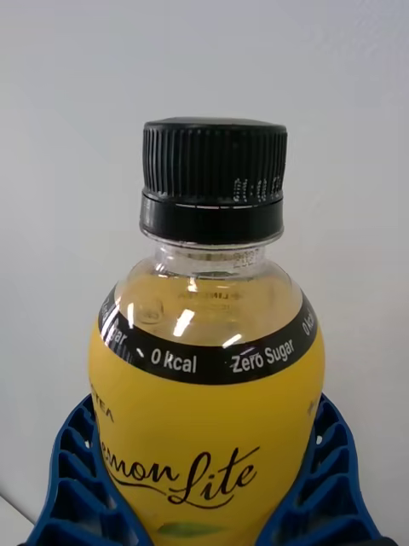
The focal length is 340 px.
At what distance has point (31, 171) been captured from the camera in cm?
34.4

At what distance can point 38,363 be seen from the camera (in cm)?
40.8

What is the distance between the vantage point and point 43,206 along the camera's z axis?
0.347 meters

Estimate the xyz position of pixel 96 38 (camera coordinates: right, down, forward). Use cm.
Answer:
(-9.2, -20.3, 28.5)

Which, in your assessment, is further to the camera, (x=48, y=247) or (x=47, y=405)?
(x=47, y=405)

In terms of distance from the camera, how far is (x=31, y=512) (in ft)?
1.726

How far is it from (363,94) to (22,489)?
669 millimetres

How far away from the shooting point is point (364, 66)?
20.8 cm

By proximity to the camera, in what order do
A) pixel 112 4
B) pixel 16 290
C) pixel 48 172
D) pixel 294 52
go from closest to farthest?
pixel 294 52 → pixel 112 4 → pixel 48 172 → pixel 16 290

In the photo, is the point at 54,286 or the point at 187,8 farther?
the point at 54,286

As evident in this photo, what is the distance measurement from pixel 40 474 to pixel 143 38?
566 mm

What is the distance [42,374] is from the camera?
0.411 meters

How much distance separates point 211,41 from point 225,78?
0.029m

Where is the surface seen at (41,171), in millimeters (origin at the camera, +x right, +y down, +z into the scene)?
(-165, -104, 339)

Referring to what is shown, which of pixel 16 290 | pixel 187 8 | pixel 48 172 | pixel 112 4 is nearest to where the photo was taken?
pixel 187 8

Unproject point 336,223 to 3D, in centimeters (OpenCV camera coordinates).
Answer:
(9.2, -3.5, 23.1)

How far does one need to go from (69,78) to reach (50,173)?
8.9 centimetres

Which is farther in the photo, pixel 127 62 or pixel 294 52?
pixel 127 62

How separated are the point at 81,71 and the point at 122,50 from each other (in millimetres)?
47

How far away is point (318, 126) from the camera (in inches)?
8.87

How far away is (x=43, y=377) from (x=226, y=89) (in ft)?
1.245

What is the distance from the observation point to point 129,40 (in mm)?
273

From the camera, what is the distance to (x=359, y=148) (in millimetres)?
217
